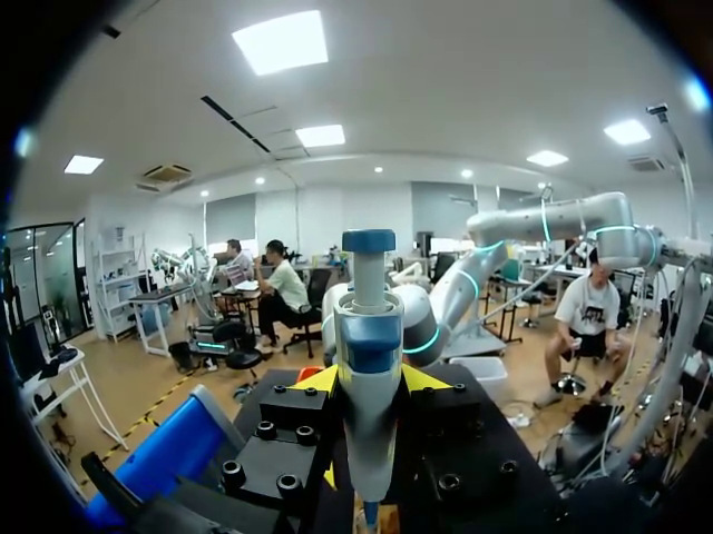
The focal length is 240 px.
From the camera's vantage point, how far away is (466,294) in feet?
1.743

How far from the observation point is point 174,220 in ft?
13.364

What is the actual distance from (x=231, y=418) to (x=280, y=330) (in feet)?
5.724

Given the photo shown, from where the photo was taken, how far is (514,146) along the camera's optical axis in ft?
8.907

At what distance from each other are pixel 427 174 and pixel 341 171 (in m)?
1.779

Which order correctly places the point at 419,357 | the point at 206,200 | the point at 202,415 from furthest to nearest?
1. the point at 206,200
2. the point at 419,357
3. the point at 202,415

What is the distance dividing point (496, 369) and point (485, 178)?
453.2 cm

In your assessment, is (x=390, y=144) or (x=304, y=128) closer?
(x=304, y=128)

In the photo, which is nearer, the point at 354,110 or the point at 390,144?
the point at 354,110

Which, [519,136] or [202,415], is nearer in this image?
[202,415]

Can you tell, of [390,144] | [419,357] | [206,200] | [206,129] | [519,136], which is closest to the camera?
[419,357]

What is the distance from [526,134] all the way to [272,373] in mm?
3686

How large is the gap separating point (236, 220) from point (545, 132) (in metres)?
6.457

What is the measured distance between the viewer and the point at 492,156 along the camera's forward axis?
3.307 meters

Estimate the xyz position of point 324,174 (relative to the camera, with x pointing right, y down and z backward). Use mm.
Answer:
(-836, -2042, -4274)

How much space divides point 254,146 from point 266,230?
278.2 cm

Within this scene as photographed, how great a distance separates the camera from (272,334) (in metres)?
2.375

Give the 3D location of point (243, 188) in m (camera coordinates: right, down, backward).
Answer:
(-2.749, -1.990, -4.464)

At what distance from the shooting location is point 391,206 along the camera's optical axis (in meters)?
5.204

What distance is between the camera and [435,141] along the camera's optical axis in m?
3.006

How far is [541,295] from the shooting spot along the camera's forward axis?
2994 mm

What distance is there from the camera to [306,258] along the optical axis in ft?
17.103

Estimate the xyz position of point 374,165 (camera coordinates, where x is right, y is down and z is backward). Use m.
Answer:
(0.135, -2.044, -3.937)
